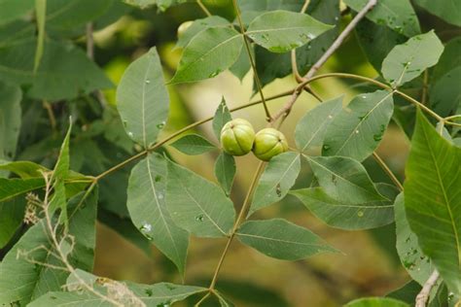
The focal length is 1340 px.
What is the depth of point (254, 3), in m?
1.426
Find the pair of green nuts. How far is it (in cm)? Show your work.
Position in the image: (251, 141)
Edges: (221, 134), (287, 147)
Span in pixels = √((287 - 221)² + (147 - 134)²) = 67 px
True span ≈ 6.0 cm
Distance = focal length × true span / span in pixels = 1340 × 6.0 / 67 = 120.0 cm
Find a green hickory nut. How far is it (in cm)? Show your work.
Position in the image: (237, 137)
Edges: (233, 154), (241, 119)
Span in pixels = √((241 - 233)² + (154 - 119)²) = 36 px
True span ≈ 3.3 cm
Distance = focal length × true span / span in pixels = 1340 × 3.3 / 36 = 122.8 cm
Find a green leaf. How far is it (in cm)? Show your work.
Position in the image: (156, 209)
Edges: (139, 162), (181, 273)
Span in pixels = √((181 - 139)² + (273 - 162)²) = 119 px
True span ≈ 10.8 cm
Distance = focal length × true span / span in pixels = 1340 × 10.8 / 119 = 121.6 cm
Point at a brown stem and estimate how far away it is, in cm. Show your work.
Position in the image: (387, 170)
Edges: (372, 153), (403, 189)
Span in pixels = √((403 - 372)² + (189 - 153)²) = 48 px
True span ≈ 4.3 cm
Distance = focal length × true span / span in pixels = 1340 × 4.3 / 48 = 120.0 cm
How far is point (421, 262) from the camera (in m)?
1.135
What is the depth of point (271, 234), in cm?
119.2
